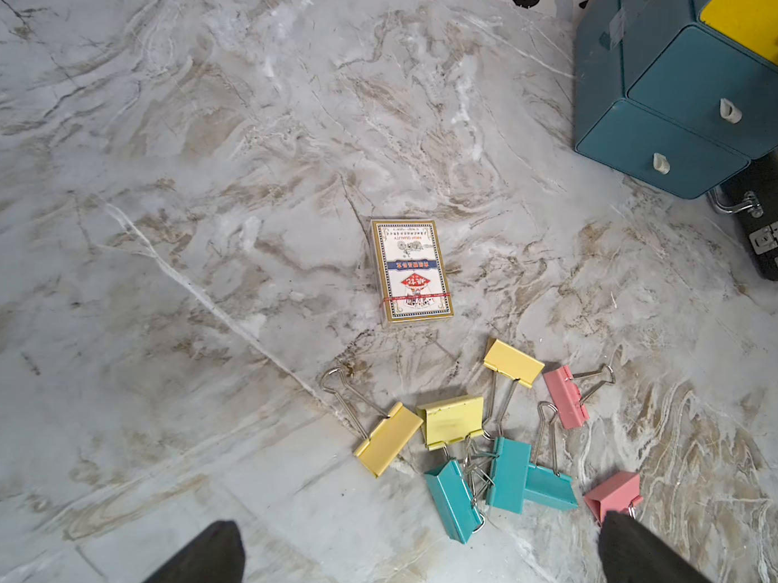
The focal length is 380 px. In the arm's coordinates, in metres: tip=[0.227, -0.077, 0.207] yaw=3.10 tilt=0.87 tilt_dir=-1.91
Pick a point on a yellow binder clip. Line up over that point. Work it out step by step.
Yellow binder clip: pixel (392, 433)
Spot straight below the gripper: (331, 494)
Offset right in the image ≈ 0.040 m
Offset up in the image ≈ 0.039 m
Image right, in the arm's axes = (cos(yaw), sin(yaw)) = (cos(3.10), sin(3.10)) = (-0.999, 0.042)
Image up, in the arm's axes = (-sin(yaw), cos(yaw)) = (-0.042, -0.999)
Move = offset right × image right + offset up × image up = 0.040 × (-0.999, 0.042) + 0.039 × (-0.042, -0.999) = (-0.042, -0.037) m
New position = tip + move = (0.227, -0.077) + (-0.042, -0.037) = (0.185, -0.114) m
Distance to move = √((-0.042)² + (-0.037)²) = 0.056 m
Lined up to begin with (within 0.02 m)? 0.056 ≥ 0.02, so no
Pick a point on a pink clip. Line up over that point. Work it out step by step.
Pink clip: pixel (616, 497)
Spot straight below the gripper: (331, 494)
Offset right in the image ≈ 0.238 m
Offset up in the image ≈ -0.006 m
Image right, in the arm's axes = (cos(yaw), sin(yaw)) = (cos(3.10), sin(3.10)) = (-0.999, 0.042)
Image up, in the arm's axes = (-sin(yaw), cos(yaw)) = (-0.042, -0.999)
Move = offset right × image right + offset up × image up = 0.238 × (-0.999, 0.042) + (-0.006) × (-0.042, -0.999) = (-0.238, 0.016) m
New position = tip + move = (0.227, -0.077) + (-0.238, 0.016) = (-0.011, -0.061) m
Distance to move = √((-0.238)² + 0.016²) = 0.239 m
Lined up to begin with (within 0.02 m)? 0.239 ≥ 0.02, so no
